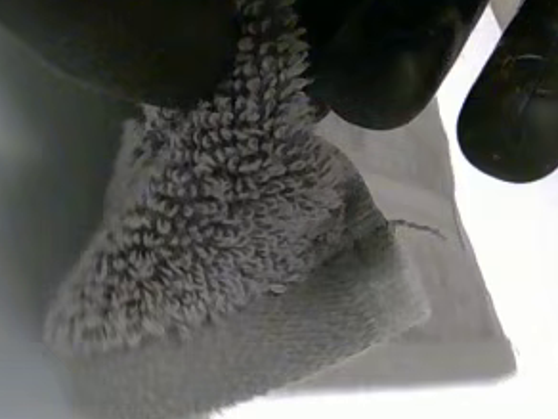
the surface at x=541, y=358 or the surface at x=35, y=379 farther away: the surface at x=541, y=358
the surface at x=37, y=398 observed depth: 209 mm
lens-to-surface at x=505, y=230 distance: 518 mm
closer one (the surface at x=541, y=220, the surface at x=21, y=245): the surface at x=21, y=245
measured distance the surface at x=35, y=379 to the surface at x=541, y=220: 454 mm
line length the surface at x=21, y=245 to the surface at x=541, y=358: 365 mm
